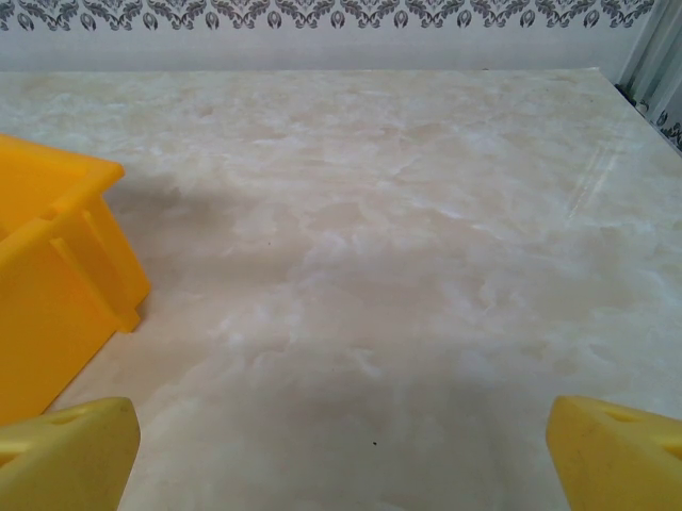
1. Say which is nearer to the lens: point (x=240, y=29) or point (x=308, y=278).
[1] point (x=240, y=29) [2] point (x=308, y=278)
2
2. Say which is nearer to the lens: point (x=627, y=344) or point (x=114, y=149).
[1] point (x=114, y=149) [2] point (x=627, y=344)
2
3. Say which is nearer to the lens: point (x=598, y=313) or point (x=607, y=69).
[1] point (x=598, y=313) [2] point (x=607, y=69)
1
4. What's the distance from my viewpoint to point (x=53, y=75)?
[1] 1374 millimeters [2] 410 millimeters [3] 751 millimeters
2
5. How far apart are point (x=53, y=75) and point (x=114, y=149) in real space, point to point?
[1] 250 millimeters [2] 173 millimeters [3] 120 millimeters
2
